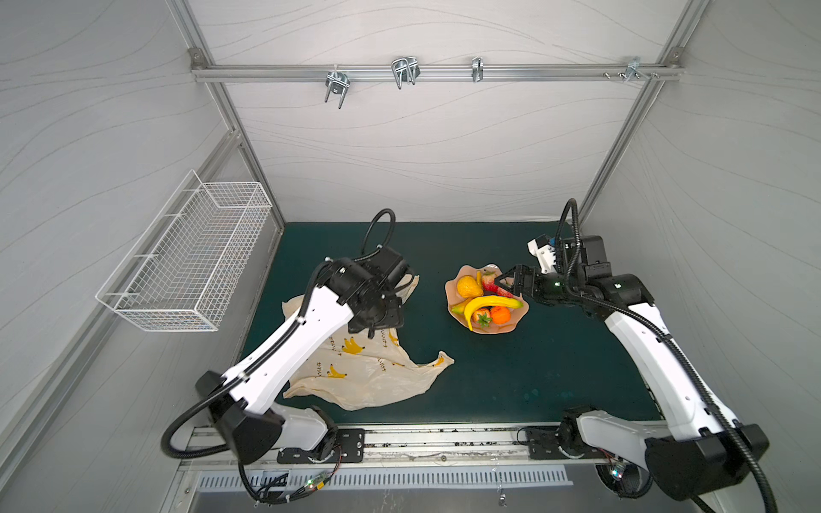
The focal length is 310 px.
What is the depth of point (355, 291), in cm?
46.6
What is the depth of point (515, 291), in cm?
64.8
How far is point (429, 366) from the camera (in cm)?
81.8
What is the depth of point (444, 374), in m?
0.859
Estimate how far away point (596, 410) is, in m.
0.662
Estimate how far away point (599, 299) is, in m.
0.512
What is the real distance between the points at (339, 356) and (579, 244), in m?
0.635
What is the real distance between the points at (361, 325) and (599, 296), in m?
0.442
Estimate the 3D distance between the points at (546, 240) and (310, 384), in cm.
66.3
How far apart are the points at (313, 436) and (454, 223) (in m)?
0.887
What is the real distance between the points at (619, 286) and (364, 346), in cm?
63.0
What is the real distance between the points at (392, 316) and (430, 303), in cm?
33.0
